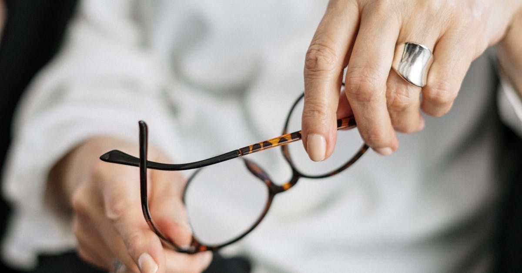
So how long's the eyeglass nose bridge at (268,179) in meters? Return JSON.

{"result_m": 0.03}

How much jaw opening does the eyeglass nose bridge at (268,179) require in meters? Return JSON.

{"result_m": 0.02}

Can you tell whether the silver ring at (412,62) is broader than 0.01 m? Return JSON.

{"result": true}

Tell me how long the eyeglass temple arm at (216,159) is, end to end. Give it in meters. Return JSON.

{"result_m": 0.12}

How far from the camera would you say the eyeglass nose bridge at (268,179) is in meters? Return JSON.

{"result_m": 0.39}

